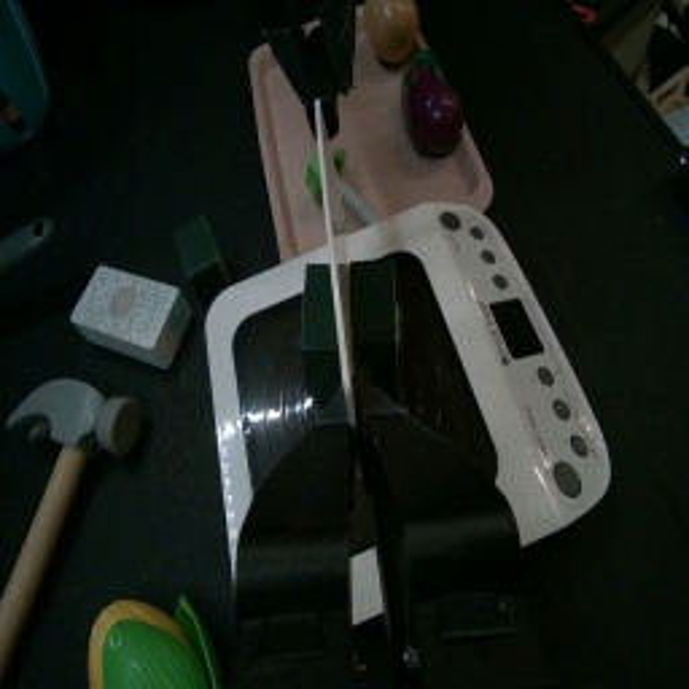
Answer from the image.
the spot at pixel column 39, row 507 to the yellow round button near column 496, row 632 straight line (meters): not in view
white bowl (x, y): not visible
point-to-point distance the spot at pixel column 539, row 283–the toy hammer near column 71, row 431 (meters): 0.30
